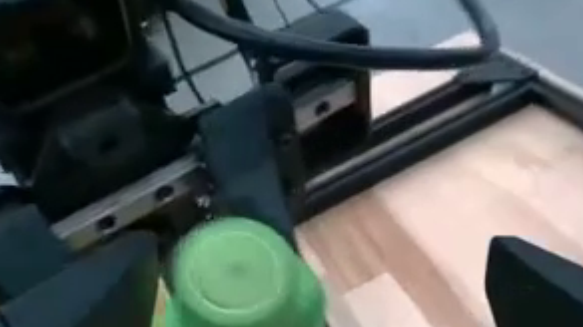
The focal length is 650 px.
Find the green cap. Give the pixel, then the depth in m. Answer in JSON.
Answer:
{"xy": [234, 302], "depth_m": 0.112}

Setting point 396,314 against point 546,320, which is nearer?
point 546,320

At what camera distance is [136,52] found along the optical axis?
19.8 cm

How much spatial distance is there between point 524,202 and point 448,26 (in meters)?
2.283

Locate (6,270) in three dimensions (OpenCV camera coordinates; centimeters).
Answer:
(-7.2, 2.7, 16.3)

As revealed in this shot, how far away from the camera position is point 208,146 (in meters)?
0.183

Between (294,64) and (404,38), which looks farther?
(404,38)

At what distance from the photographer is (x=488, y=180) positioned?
0.601 metres

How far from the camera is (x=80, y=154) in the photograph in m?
0.189

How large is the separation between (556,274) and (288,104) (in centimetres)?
11.2

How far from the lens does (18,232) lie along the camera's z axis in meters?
0.166

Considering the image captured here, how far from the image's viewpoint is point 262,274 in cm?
11.5

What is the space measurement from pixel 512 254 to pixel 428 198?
1.698 ft

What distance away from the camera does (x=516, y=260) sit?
9.8cm

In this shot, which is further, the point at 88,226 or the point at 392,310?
the point at 392,310

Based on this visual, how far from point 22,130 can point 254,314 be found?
0.366ft

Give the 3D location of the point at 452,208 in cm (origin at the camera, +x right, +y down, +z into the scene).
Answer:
(14.3, 4.0, 58.8)

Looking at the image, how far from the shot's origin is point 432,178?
627 mm
